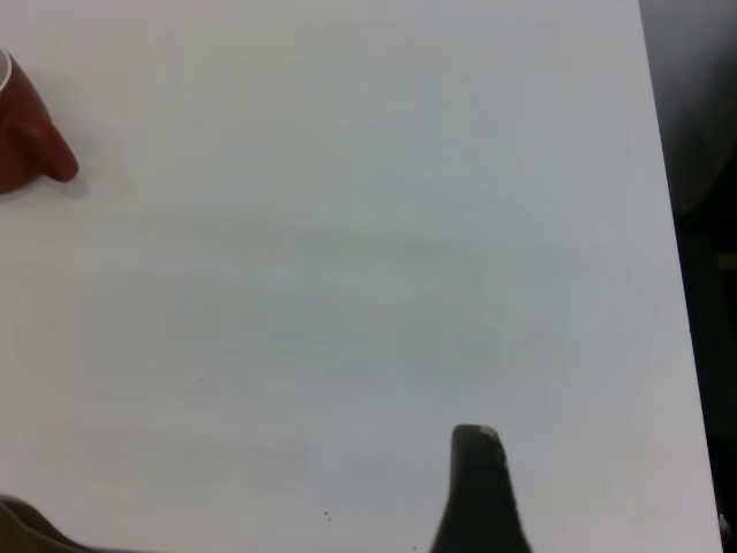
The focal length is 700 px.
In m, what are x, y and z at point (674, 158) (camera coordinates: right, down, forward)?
(0.517, -0.206, 1.173)

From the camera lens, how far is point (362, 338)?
504mm

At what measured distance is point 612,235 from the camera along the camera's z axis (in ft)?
1.834

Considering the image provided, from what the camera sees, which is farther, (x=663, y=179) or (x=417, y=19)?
(x=417, y=19)

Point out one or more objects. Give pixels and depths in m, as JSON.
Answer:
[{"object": "red cup", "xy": [23, 138], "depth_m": 0.495}]

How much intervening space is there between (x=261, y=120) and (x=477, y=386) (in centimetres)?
28.9

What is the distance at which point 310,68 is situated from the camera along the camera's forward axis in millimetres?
630

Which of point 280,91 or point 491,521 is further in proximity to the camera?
point 280,91

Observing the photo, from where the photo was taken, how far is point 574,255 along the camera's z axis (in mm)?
548

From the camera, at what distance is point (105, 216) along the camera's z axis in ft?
1.778

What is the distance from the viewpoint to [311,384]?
485 millimetres

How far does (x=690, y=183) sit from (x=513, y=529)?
4.163 ft

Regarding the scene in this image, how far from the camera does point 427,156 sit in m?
0.588

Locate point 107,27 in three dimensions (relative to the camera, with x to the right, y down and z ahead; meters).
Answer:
(-0.230, -0.231, 0.640)

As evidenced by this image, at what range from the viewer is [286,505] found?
0.446 meters

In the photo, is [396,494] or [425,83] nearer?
[396,494]

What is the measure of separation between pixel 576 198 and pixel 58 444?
1.399 ft

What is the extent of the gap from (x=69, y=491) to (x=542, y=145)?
0.447 meters
